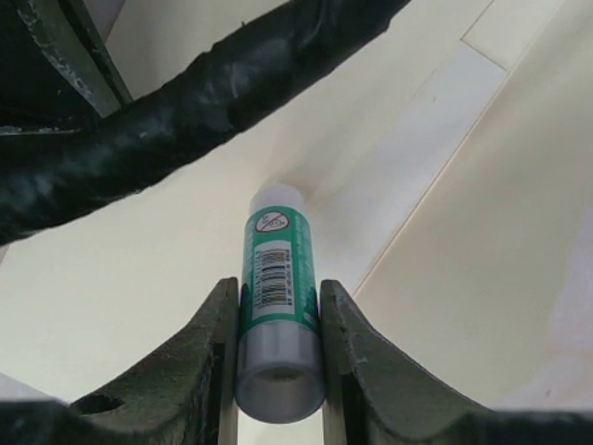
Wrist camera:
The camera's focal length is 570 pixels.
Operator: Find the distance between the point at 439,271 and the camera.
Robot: The depth is 196 mm.
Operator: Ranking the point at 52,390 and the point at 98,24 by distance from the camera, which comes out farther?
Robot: The farther one is the point at 52,390.
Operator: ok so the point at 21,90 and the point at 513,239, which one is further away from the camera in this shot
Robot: The point at 513,239 is the farther one.
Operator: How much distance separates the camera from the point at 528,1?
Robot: Its depth is about 166 mm.
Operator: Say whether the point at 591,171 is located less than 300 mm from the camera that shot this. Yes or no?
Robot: Yes
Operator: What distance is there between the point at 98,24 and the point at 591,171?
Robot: 161 mm
